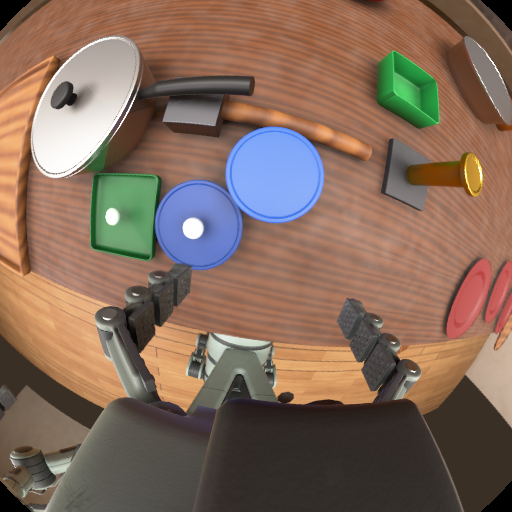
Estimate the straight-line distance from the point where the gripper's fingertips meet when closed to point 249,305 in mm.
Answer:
190

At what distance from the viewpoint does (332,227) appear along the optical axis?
0.296 metres

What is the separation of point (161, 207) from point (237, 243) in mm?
120

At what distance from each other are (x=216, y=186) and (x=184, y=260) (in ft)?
0.377

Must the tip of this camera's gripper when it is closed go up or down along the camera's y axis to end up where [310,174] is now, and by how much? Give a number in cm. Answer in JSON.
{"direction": "up", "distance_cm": 12.4}

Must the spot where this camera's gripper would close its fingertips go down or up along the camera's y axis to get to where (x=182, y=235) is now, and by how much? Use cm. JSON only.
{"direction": "up", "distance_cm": 5.8}

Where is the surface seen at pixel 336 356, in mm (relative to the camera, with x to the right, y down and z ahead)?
(698, 871, 1540)

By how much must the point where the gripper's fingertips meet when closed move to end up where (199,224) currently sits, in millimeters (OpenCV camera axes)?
(-80, -69, 103)

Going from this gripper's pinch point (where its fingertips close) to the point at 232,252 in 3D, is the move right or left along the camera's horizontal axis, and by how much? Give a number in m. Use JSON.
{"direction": "left", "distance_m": 0.042}

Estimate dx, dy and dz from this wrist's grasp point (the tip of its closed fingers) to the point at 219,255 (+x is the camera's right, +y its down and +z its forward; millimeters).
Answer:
(-61, -30, 140)

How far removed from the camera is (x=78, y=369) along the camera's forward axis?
160.1 centimetres

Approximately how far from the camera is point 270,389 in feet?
1.747

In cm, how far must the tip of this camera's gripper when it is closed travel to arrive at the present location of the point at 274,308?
19.5

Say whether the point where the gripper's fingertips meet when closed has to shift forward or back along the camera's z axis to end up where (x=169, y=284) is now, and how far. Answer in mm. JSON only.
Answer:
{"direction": "back", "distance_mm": 36}

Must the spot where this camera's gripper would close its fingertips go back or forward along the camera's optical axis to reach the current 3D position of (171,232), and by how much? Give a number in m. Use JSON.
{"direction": "forward", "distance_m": 0.128}

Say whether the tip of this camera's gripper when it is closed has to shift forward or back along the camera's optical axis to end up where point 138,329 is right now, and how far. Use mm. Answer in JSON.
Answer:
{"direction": "back", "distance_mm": 69}

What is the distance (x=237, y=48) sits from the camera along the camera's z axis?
0.208m

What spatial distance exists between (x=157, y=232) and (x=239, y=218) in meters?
0.121

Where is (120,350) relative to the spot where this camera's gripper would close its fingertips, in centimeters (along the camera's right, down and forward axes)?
(-5.9, 0.5, -8.8)

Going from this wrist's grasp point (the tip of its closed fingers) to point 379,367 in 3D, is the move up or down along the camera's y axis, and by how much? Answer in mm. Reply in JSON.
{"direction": "down", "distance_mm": 29}
